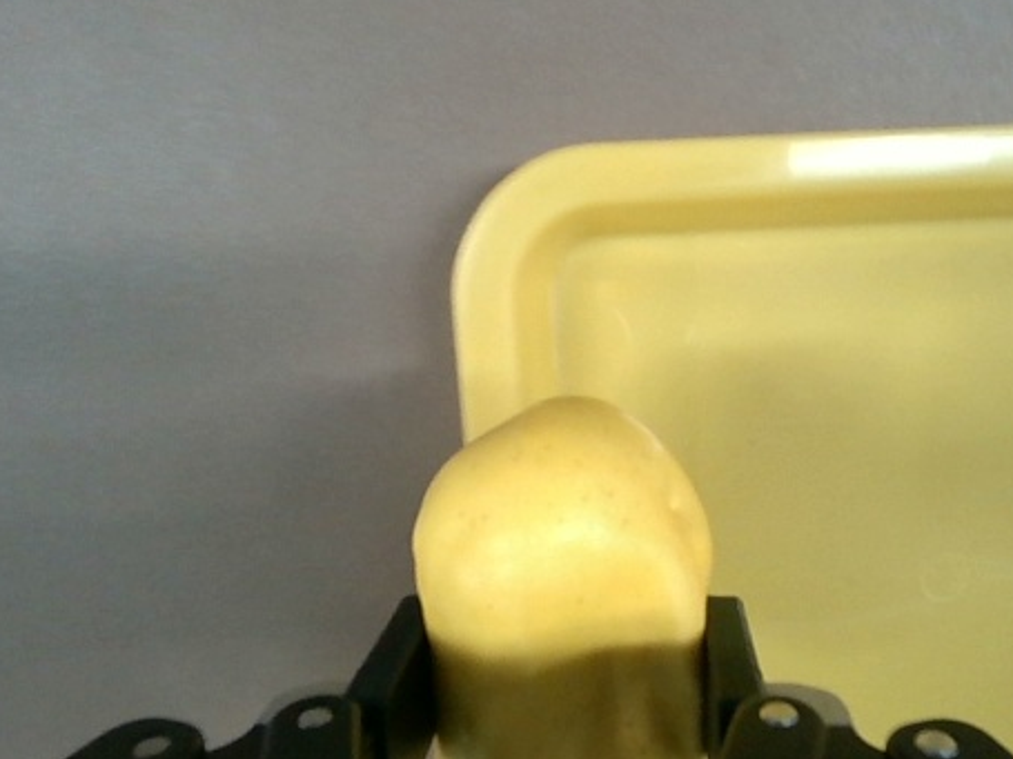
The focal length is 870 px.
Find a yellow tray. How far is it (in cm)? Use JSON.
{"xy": [987, 388], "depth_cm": 24.9}
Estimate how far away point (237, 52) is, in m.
0.22
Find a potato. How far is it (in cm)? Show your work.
Pixel: (562, 544)
Edge pixels: (430, 637), (700, 637)
Apparent size = 700 - 430 = 270 px
True size ≈ 4.2 cm
Depth = focal length × true size / apparent size = 870 × 4.2 / 270 = 13.5 cm
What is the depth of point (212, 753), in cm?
11.5
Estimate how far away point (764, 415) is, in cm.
24.9
